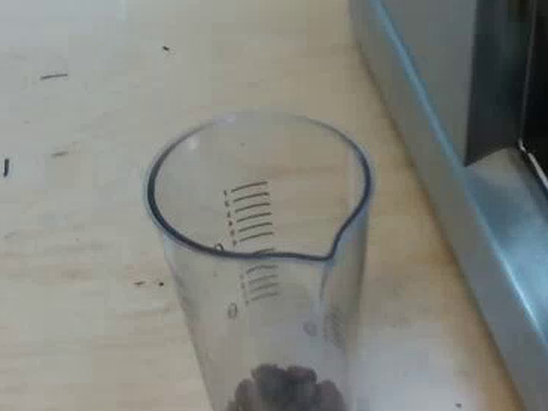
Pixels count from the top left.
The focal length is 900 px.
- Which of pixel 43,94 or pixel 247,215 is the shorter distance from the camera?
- Pixel 247,215 is nearer.
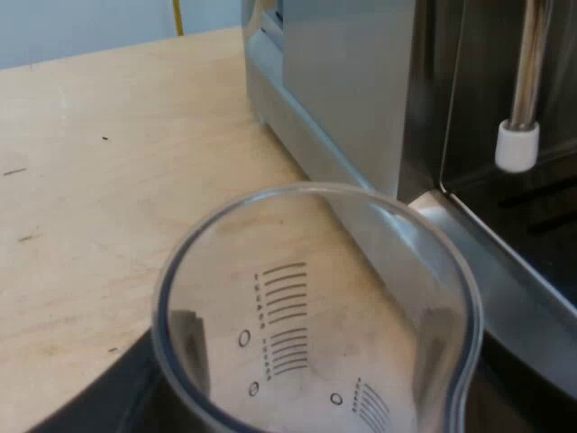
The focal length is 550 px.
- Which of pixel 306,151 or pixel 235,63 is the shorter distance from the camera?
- Pixel 306,151 is nearer.
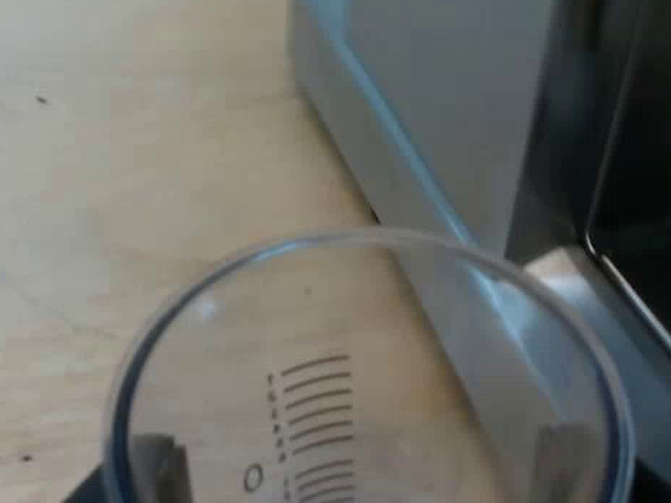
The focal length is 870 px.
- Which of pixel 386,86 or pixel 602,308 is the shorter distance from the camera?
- Pixel 602,308 is nearer.
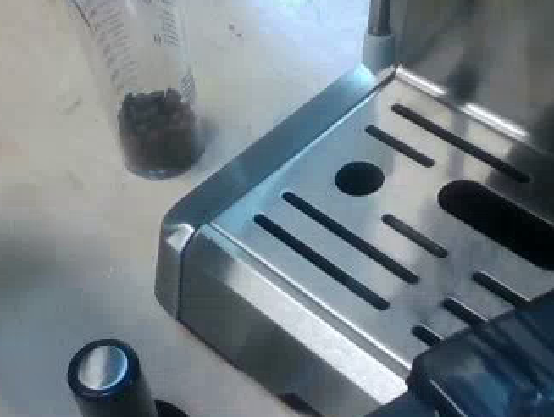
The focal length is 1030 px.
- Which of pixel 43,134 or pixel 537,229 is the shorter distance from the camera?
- Pixel 537,229 is nearer.
